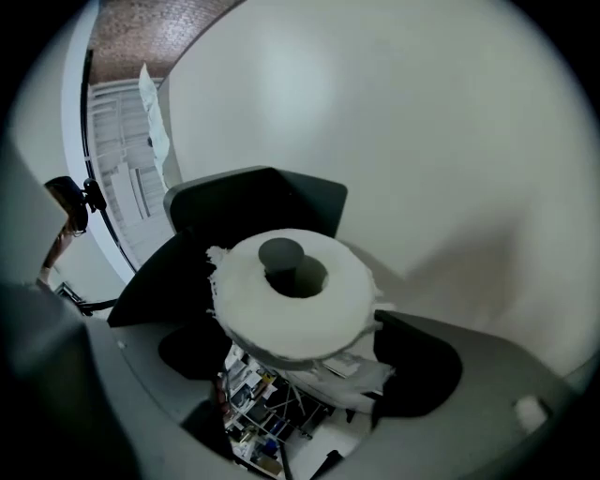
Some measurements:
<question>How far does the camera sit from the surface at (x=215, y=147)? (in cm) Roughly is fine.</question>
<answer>17 cm</answer>
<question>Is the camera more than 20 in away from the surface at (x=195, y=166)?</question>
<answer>nope</answer>
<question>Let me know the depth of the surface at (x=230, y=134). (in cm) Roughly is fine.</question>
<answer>14 cm</answer>
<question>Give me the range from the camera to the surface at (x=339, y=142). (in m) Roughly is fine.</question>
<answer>0.10 m</answer>
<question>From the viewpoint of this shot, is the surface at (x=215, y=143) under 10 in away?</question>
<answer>yep</answer>
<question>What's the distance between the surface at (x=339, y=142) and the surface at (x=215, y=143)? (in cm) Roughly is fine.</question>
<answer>18 cm</answer>
